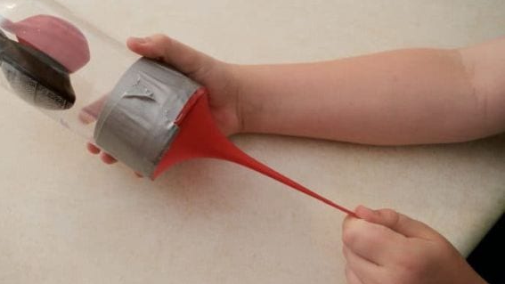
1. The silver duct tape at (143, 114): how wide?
Close to 5.5 cm.
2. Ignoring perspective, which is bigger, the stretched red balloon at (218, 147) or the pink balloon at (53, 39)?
That would be the stretched red balloon.
